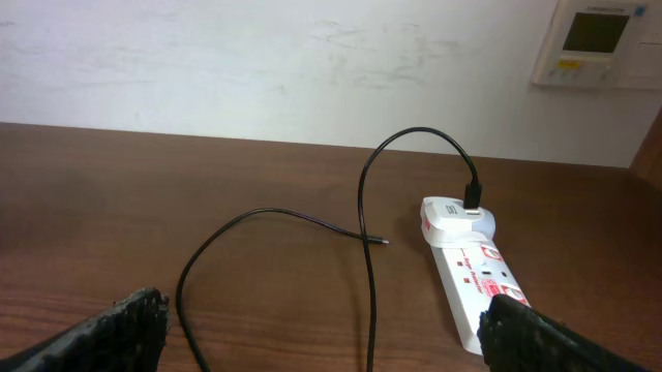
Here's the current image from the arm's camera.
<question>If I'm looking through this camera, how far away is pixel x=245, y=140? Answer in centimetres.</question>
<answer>I'd say 62.2 centimetres.</answer>
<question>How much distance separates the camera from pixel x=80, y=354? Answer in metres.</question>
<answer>Estimated at 0.063 metres.</answer>
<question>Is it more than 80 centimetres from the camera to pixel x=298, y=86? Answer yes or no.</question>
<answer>no</answer>
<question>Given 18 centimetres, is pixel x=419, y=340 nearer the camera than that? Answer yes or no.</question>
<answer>no</answer>
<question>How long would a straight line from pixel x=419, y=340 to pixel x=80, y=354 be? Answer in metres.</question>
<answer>I'd say 0.269 metres.</answer>
